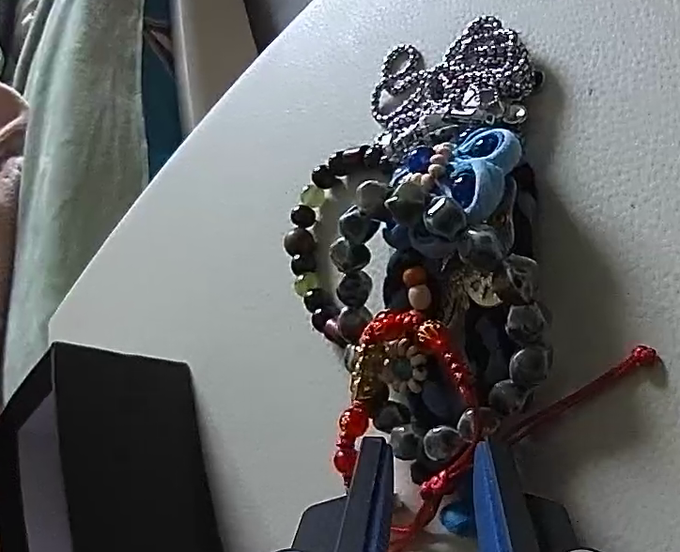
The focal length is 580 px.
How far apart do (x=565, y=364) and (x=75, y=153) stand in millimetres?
480

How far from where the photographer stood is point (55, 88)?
0.538 meters

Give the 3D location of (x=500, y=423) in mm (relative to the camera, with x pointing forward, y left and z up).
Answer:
(121, -35, -32)

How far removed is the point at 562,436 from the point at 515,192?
5.6cm

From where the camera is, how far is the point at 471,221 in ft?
0.386

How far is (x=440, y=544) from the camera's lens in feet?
0.432

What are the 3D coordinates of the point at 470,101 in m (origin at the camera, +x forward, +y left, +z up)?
(0.142, -0.032, 0.045)

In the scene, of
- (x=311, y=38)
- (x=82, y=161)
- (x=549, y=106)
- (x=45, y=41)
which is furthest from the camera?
(x=45, y=41)

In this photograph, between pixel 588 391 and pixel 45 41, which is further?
pixel 45 41

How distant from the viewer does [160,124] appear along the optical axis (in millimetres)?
615

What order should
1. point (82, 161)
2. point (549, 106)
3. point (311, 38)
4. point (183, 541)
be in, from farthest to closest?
1. point (82, 161)
2. point (311, 38)
3. point (183, 541)
4. point (549, 106)

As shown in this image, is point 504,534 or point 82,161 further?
point 82,161

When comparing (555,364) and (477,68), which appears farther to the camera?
(477,68)

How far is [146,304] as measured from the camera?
25.9 cm

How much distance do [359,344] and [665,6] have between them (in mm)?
117

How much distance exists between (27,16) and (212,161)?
749 millimetres

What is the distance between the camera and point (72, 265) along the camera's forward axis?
410mm

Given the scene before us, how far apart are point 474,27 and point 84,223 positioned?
0.379m

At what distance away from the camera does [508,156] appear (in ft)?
0.397

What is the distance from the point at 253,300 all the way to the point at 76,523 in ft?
0.321

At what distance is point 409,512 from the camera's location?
139mm

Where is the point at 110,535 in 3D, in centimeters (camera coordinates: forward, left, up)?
(16.4, 7.7, -8.2)

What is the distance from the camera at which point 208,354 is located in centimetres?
21.5
